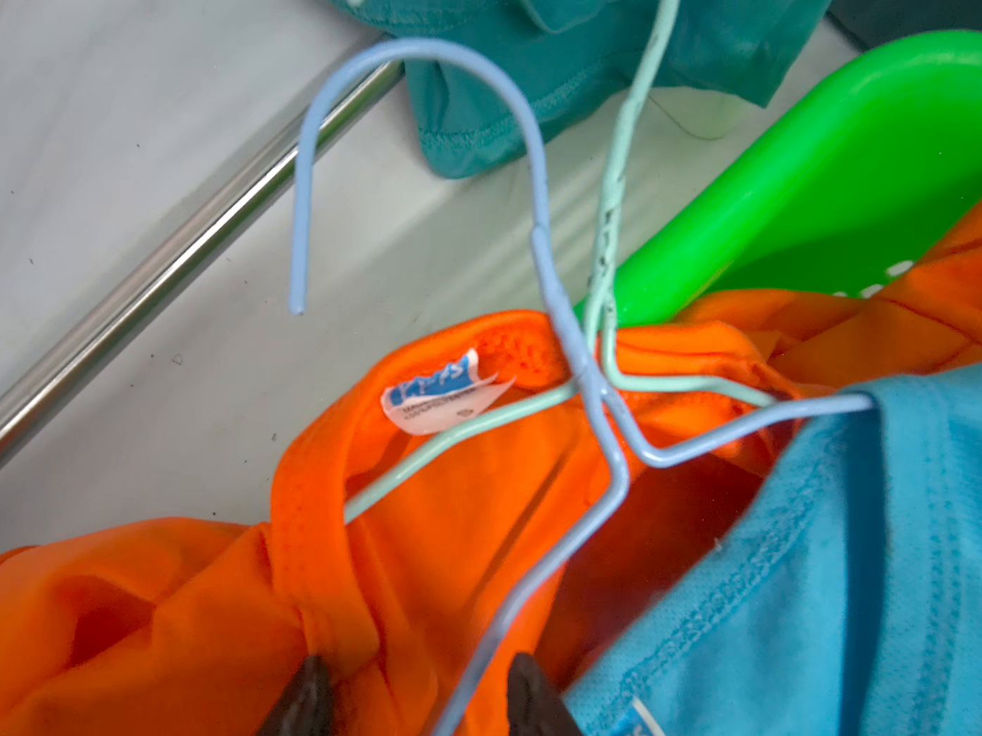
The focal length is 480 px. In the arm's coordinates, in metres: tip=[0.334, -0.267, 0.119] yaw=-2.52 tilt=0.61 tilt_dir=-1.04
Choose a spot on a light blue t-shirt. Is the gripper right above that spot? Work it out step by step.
Light blue t-shirt: pixel (869, 664)
Where the gripper would land: (422, 682)
Offset right in the picture ≈ 0.104 m
Offset up in the picture ≈ -0.003 m
Picture right, in the arm's axes = (cos(yaw), sin(yaw)) = (cos(-2.52), sin(-2.52)) = (-0.813, -0.582)
Picture up, in the arm's axes = (-sin(yaw), cos(yaw)) = (0.582, -0.813)
Move = offset right × picture right + offset up × picture up = 0.104 × (-0.813, -0.582) + (-0.003) × (0.582, -0.813) = (-0.086, -0.058) m
New position = tip + move = (0.334, -0.267) + (-0.086, -0.058) = (0.248, -0.325) m
Distance to move = √((-0.086)² + (-0.058)²) = 0.104 m
Lined up (within 0.02 m)? 0.104 ≥ 0.02, so no
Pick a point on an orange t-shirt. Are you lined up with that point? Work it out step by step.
Orange t-shirt: pixel (25, 684)
Where the gripper would land: (422, 682)
Offset right in the picture ≈ -0.072 m
Offset up in the picture ≈ 0.004 m
Picture right, in the arm's axes = (cos(yaw), sin(yaw)) = (cos(-2.52), sin(-2.52)) = (-0.813, -0.582)
Picture up, in the arm's axes = (-sin(yaw), cos(yaw)) = (0.582, -0.813)
Move = offset right × picture right + offset up × picture up = -0.072 × (-0.813, -0.582) + 0.004 × (0.582, -0.813) = (0.061, 0.039) m
New position = tip + move = (0.334, -0.267) + (0.061, 0.039) = (0.395, -0.228) m
Distance to move = √(0.061² + 0.039²) = 0.072 m
Lined up (within 0.02 m)? 0.072 ≥ 0.02, so no
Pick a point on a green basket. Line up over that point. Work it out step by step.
Green basket: pixel (846, 192)
Where the gripper would land: (422, 682)
Offset right in the picture ≈ 0.132 m
Offset up in the picture ≈ 0.119 m
Picture right, in the arm's axes = (cos(yaw), sin(yaw)) = (cos(-2.52), sin(-2.52)) = (-0.813, -0.582)
Picture up, in the arm's axes = (-sin(yaw), cos(yaw)) = (0.582, -0.813)
Move = offset right × picture right + offset up × picture up = 0.132 × (-0.813, -0.582) + 0.119 × (0.582, -0.813) = (-0.038, -0.174) m
New position = tip + move = (0.334, -0.267) + (-0.038, -0.174) = (0.296, -0.441) m
Distance to move = √((-0.038)² + (-0.174)²) = 0.178 m
Already lined up (within 0.02 m)? 0.178 ≥ 0.02, so no
